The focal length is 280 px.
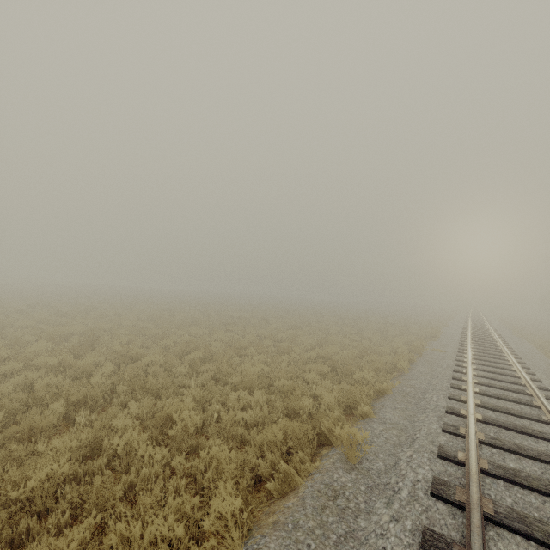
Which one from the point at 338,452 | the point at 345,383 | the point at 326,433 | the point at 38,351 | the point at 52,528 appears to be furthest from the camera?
the point at 38,351

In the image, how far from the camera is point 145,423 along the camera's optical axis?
506cm

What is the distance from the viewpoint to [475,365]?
36.2 ft

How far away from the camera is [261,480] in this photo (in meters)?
4.71

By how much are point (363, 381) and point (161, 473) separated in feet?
21.2

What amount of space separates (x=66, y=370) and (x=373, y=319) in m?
25.6

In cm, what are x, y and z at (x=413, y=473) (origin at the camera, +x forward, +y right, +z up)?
(414, 209, -299)

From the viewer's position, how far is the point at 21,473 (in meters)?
3.84

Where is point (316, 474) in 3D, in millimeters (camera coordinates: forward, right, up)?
(4289, 650, -3116)

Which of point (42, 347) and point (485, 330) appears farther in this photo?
point (485, 330)

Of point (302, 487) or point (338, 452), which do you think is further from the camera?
point (338, 452)

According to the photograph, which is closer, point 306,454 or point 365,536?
point 365,536

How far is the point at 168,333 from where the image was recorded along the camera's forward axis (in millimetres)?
14781

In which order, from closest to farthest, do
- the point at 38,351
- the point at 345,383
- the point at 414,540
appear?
the point at 414,540, the point at 345,383, the point at 38,351

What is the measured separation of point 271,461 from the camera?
4668 mm

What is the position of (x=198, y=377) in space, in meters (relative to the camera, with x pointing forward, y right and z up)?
(8.17, -2.26, -3.05)

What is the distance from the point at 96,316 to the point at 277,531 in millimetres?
17143

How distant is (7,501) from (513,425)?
877 centimetres

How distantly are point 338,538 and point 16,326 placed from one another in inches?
672

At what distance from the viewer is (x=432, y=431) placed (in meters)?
5.42

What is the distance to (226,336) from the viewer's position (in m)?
15.1

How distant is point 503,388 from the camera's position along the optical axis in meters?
8.24
